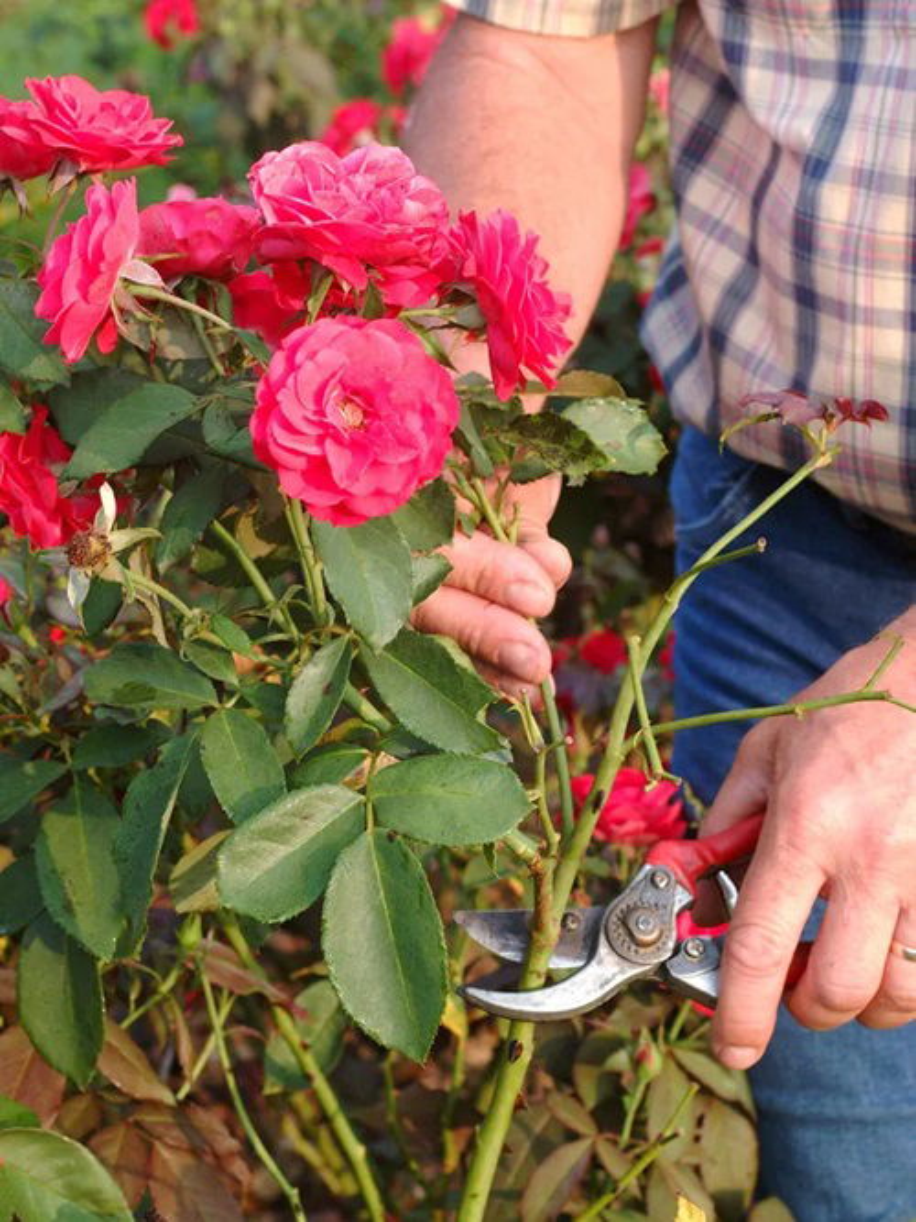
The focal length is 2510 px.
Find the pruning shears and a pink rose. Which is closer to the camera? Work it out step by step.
Pruning shears: at (623, 933), depth ≈ 89.3 cm
Pink rose: at (354, 416), depth ≈ 74.2 cm
Depths: 74.2 < 89.3
Closer to the camera: pink rose
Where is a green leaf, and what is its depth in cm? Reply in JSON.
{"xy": [385, 944], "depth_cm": 74.6}
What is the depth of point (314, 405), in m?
0.727
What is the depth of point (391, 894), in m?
0.751
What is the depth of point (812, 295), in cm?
108.7
